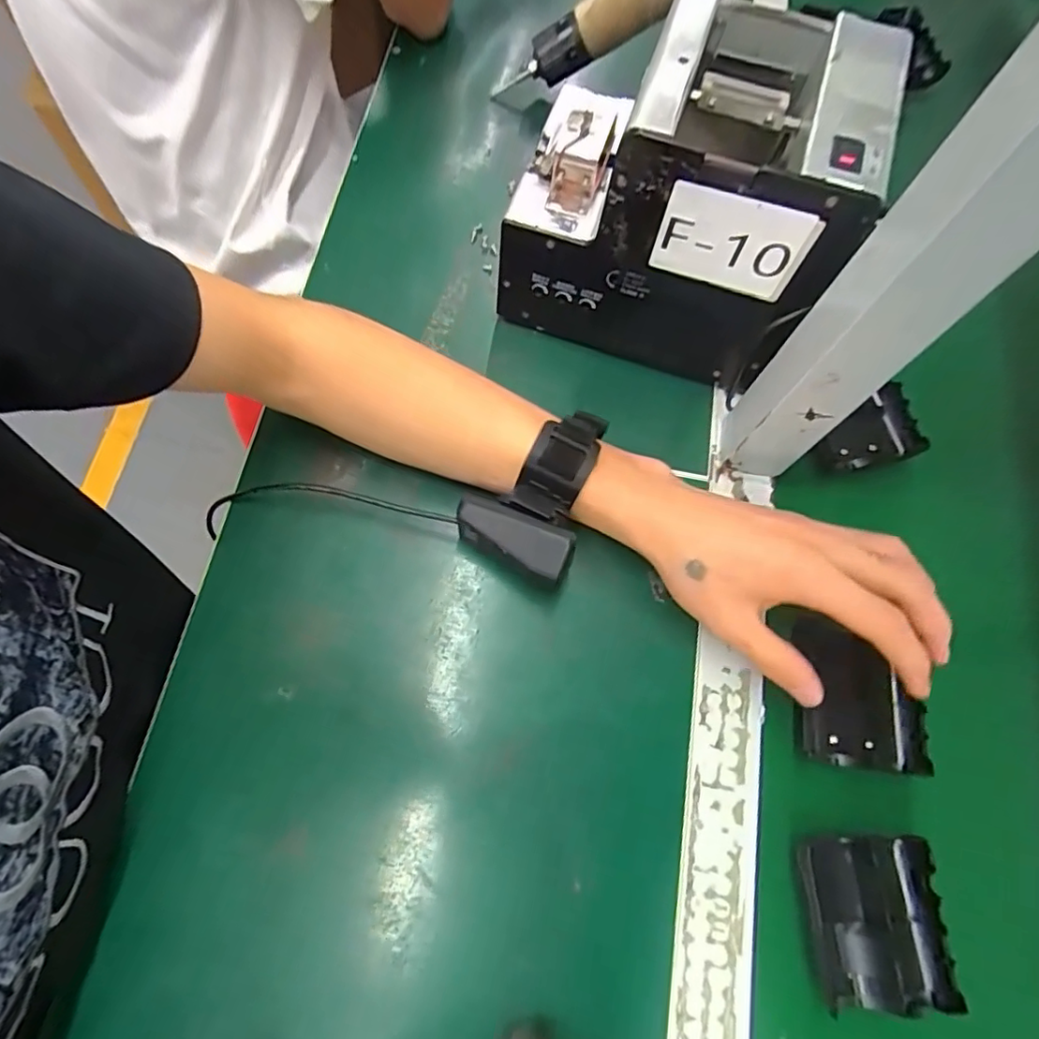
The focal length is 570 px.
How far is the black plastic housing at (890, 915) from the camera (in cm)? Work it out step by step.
Edge pixels: (880, 836), (880, 1014)
Actual size ≈ 9.2 cm
Size in pixels = 1014 - 836 = 178 px
Depth = focal length · actual size / size in pixels = 570 · 9.2 / 178 = 29.5 cm
